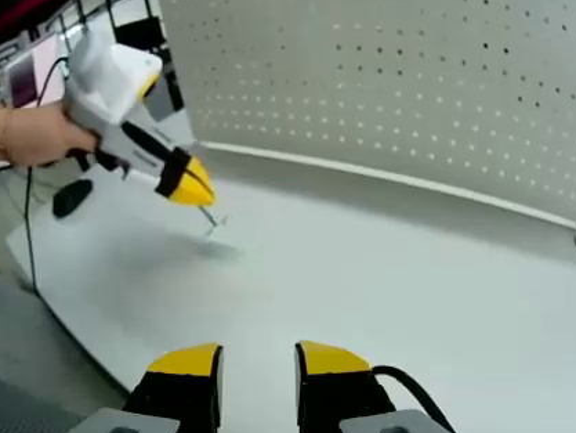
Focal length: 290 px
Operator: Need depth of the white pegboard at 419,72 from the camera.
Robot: 29.0 centimeters
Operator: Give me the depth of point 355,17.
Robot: 27.9 centimeters
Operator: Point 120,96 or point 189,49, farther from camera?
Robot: point 189,49
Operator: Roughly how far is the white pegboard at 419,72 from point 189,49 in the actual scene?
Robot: 35.1 centimeters
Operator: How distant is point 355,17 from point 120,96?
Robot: 27.0 centimeters
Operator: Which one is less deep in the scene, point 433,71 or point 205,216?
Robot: point 433,71
